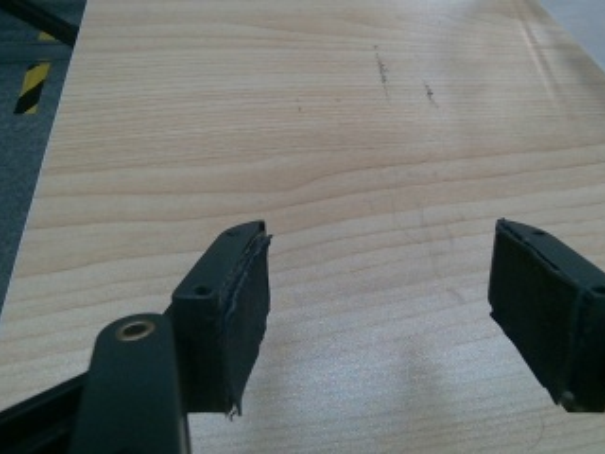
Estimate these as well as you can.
Q1. Can you measure the surface at (x=233, y=80) to the surface at (x=384, y=201) in cm? Return JSON.
A1. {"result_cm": 9.8}

Q2. Out of the surface at (x=263, y=383) and the surface at (x=577, y=86), which one is the farther away? Return JSON.
A2. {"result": "surface at (x=577, y=86)"}

Q3. How far is the surface at (x=6, y=67) from me, looking through this camera in cm? Return JSON.
A3. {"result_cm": 120.8}

